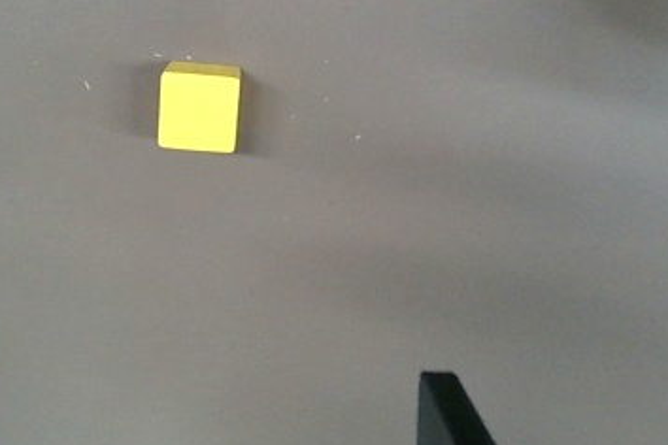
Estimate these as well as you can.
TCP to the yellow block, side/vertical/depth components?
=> 25 millimetres left, then 41 millimetres up, then 306 millimetres forward
